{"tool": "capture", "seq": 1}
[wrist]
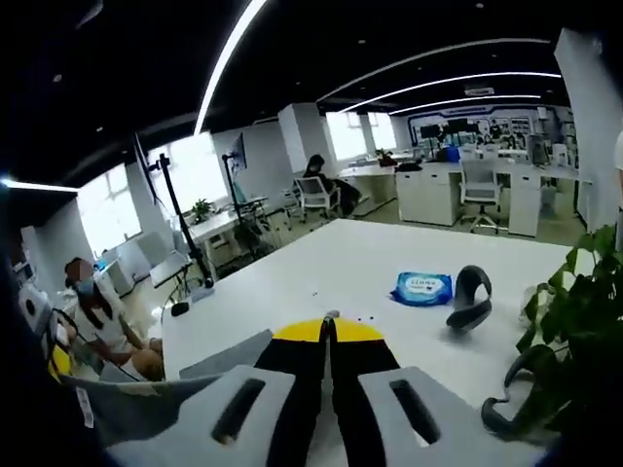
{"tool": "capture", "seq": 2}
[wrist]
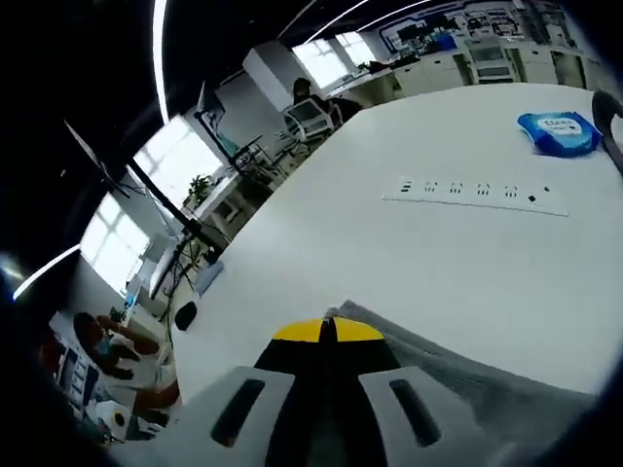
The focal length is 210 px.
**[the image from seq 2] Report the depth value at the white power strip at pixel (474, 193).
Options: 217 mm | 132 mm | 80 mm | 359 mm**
217 mm

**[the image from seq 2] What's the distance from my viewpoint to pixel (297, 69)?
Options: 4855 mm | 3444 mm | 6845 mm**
3444 mm

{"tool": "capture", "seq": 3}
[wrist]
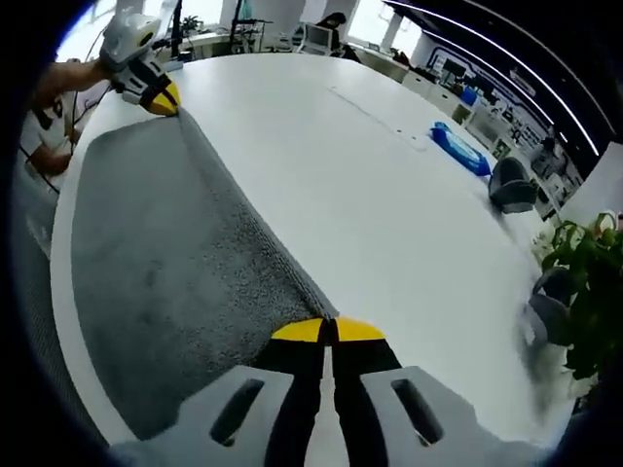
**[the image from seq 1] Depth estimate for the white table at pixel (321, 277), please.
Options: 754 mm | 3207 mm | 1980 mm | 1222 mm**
754 mm

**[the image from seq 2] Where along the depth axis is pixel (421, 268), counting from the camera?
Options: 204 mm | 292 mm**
204 mm

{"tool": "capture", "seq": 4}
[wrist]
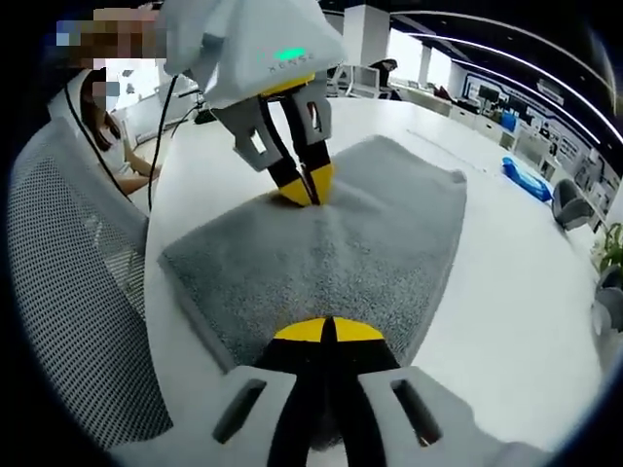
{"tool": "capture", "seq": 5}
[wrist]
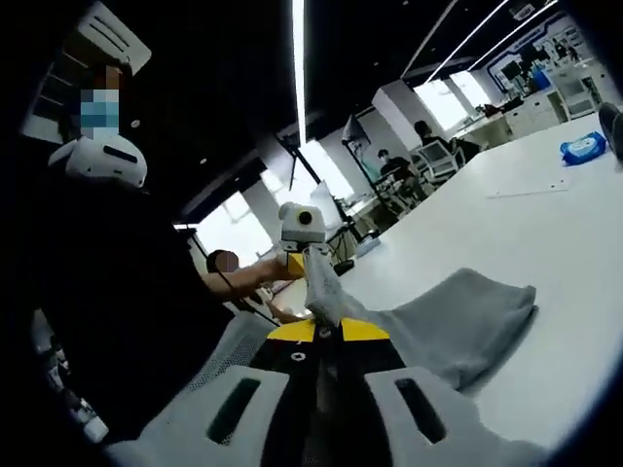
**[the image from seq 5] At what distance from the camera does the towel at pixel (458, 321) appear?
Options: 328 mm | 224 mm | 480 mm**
224 mm

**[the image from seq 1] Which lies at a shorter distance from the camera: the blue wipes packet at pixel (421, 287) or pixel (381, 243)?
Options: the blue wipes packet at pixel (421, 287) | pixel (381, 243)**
the blue wipes packet at pixel (421, 287)

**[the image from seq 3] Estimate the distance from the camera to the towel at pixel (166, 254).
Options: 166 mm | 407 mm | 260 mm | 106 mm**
106 mm

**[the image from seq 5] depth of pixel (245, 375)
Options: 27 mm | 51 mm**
51 mm

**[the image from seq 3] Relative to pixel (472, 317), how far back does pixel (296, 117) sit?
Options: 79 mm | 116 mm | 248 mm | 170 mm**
116 mm

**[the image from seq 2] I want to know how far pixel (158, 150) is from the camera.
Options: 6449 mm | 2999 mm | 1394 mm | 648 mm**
2999 mm

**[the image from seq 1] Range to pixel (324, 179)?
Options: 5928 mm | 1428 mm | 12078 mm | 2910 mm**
2910 mm

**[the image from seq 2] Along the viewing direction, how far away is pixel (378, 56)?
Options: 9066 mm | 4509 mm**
4509 mm

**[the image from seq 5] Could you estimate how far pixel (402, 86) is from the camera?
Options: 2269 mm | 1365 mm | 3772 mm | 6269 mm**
3772 mm

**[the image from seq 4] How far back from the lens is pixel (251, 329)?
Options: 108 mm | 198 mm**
108 mm

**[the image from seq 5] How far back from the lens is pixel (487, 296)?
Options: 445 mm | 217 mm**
217 mm

